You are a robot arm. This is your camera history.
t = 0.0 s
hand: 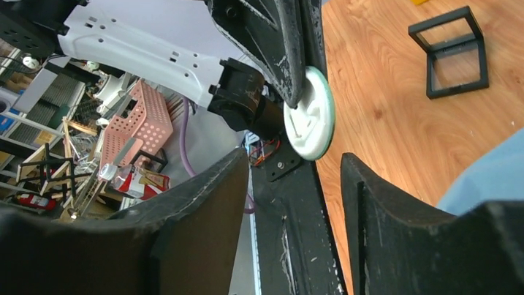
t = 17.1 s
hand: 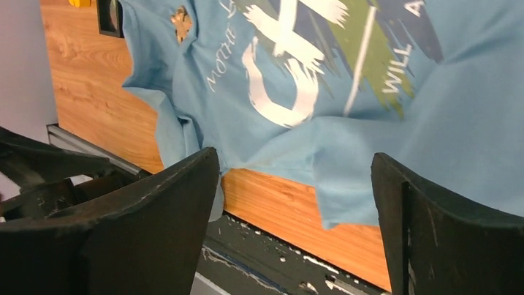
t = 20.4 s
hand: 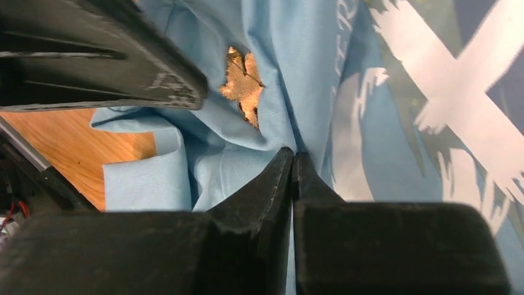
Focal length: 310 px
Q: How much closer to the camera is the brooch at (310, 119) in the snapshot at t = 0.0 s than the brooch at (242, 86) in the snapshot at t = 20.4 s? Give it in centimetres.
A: 3.8 centimetres.
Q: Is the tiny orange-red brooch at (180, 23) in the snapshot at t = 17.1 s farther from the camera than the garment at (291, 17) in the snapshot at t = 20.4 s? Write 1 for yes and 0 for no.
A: 1
